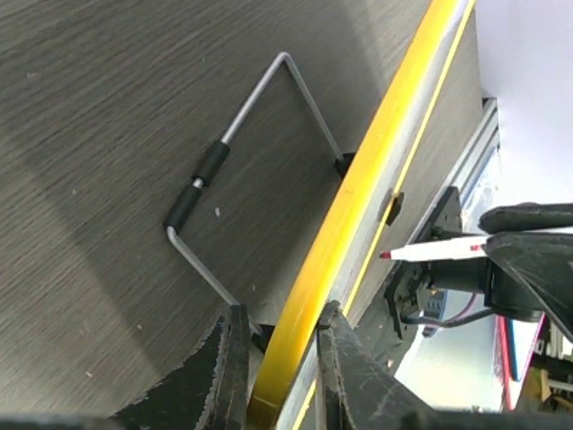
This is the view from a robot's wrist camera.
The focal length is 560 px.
Depth estimate for the spot at pixel (473,384), please. (in millimetres) Roughly is fine. Use a full sentence.
Judging by eye, the spot at pixel (473,384) is 830 mm from the camera.
Figure out whether the spot at pixel (181,238) or the spot at pixel (324,333) is nearer the camera. Use a full sentence.
The nearer to the camera, of the spot at pixel (324,333) and the spot at pixel (181,238), is the spot at pixel (324,333).
how far apart the spot at pixel (324,333) and the spot at pixel (378,331)
(in millimetres) Roughly is fine. Use a full sentence.
The vector from the spot at pixel (324,333) to the spot at pixel (378,331) has a length of 426 mm.
How far from the camera would you say the spot at pixel (285,317) is? (in millimetres) Roughly is fine. Tell me briefly.
The spot at pixel (285,317) sits 124 mm from the camera.
Straight-line distance, the spot at pixel (181,238) to the spot at pixel (285,317)? (in millimetres) Roughly is fine. Use a full sentence.
The distance from the spot at pixel (181,238) to the spot at pixel (285,317) is 187 mm.
In this image, which is closer: the spot at pixel (384,274) or the spot at pixel (456,341)? Use a full sentence.
Of the spot at pixel (384,274) and the spot at pixel (456,341), nearest the camera position is the spot at pixel (384,274).
